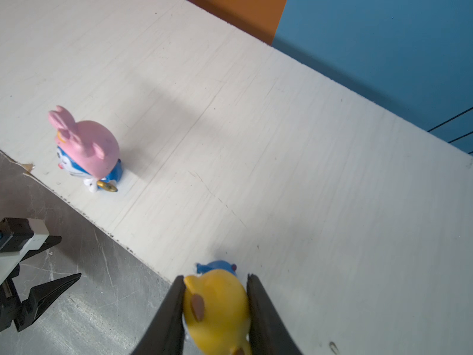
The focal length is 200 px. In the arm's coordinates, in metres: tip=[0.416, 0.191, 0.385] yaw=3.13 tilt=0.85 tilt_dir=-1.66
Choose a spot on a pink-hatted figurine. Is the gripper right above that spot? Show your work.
Pink-hatted figurine: pixel (87, 151)
Where the gripper would land: (218, 286)
Gap right in the picture ≈ -0.063 m
Gap up in the picture ≈ 0.053 m
Picture right, in the arm's axes = (cos(yaw), sin(yaw)) = (cos(3.13), sin(3.13)) = (-1.000, 0.012)
Picture up, in the arm's axes = (-sin(yaw), cos(yaw)) = (-0.012, -1.000)
Move = gap right × picture right + gap up × picture up = -0.063 × (-1.000, 0.012) + 0.053 × (-0.012, -1.000) = (0.062, -0.054) m
Goal = tip + move = (0.416, 0.191) + (0.062, -0.054) = (0.478, 0.137) m
Length of the move = √(0.062² + (-0.054)²) = 0.082 m
Lined up (within 0.02 m)? 0.082 ≥ 0.02, so no
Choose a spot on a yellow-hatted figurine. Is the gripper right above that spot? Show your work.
Yellow-hatted figurine: pixel (216, 311)
Where the gripper would land: (218, 286)
Gap right in the picture ≈ -0.002 m
Gap up in the picture ≈ -0.006 m
Picture right, in the arm's axes = (cos(yaw), sin(yaw)) = (cos(3.13), sin(3.13)) = (-1.000, 0.012)
Picture up, in the arm's axes = (-sin(yaw), cos(yaw)) = (-0.012, -1.000)
Move = gap right × picture right + gap up × picture up = -0.002 × (-1.000, 0.012) + (-0.006) × (-0.012, -1.000) = (0.002, 0.006) m
Goal = tip + move = (0.416, 0.191) + (0.002, 0.006) = (0.418, 0.197) m
Length of the move = √(0.002² + 0.006²) = 0.006 m
Lined up (within 0.02 m)? 0.006 < 0.02, so yes
